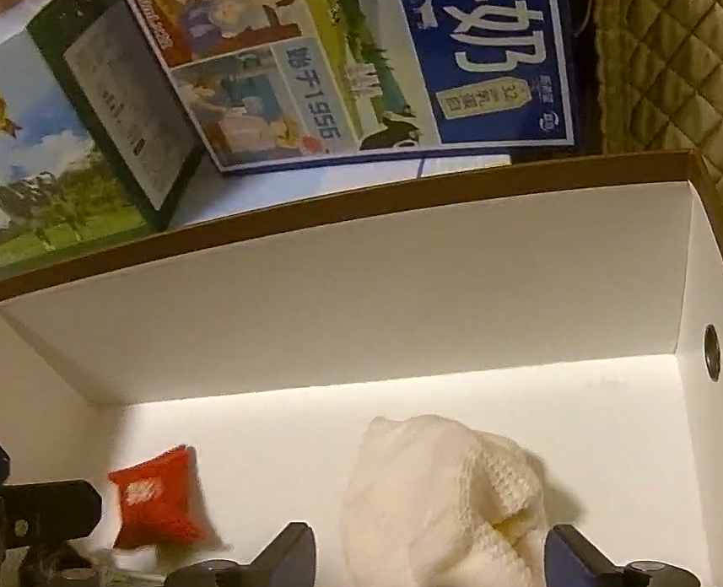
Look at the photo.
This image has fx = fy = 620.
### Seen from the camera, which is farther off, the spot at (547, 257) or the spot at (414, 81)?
The spot at (414, 81) is more distant.

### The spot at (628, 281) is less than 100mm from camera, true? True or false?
False

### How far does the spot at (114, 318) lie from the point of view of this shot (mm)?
That's 295mm.

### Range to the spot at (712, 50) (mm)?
I'd say 362mm.

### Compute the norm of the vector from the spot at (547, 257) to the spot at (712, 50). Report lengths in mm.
About 261mm apart.

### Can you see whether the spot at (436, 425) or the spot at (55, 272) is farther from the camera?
I think the spot at (55, 272).

